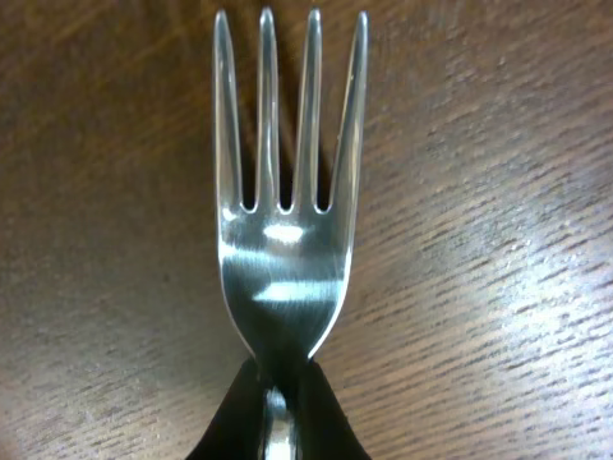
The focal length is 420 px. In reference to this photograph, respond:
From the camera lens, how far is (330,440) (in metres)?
0.060

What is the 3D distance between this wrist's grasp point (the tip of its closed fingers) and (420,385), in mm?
33

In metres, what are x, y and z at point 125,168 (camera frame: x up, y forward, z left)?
(0.012, 0.075, 0.034)

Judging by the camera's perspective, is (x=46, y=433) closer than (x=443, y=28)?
No

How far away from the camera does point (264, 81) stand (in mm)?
69

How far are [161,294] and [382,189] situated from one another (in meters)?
0.050

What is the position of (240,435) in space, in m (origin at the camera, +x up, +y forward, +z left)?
(-0.030, 0.061, 0.010)

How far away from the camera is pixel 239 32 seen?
0.067m

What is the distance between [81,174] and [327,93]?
0.048 metres

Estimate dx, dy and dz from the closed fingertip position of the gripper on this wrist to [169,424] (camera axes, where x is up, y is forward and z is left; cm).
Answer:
(-1.4, 0.6, 2.7)

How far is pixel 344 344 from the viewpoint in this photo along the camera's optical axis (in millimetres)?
92

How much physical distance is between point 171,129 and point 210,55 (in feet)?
0.048

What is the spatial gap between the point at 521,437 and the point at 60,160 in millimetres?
121

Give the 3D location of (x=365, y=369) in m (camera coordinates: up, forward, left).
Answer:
(-0.032, 0.095, -0.013)

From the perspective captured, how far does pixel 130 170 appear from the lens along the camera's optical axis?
0.076m

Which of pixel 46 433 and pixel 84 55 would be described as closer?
pixel 84 55

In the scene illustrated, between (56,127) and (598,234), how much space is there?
104 millimetres

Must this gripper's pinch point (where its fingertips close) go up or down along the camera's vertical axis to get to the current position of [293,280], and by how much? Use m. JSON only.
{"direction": "up", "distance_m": 0.025}

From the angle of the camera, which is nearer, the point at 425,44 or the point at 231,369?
the point at 425,44

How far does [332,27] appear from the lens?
0.068 metres

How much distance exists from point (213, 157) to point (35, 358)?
0.065 meters

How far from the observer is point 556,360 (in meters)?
0.095

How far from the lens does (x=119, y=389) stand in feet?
0.313

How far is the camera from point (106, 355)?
9.2 cm

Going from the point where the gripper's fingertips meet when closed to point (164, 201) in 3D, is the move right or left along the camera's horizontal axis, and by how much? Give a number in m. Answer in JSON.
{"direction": "left", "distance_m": 0.021}
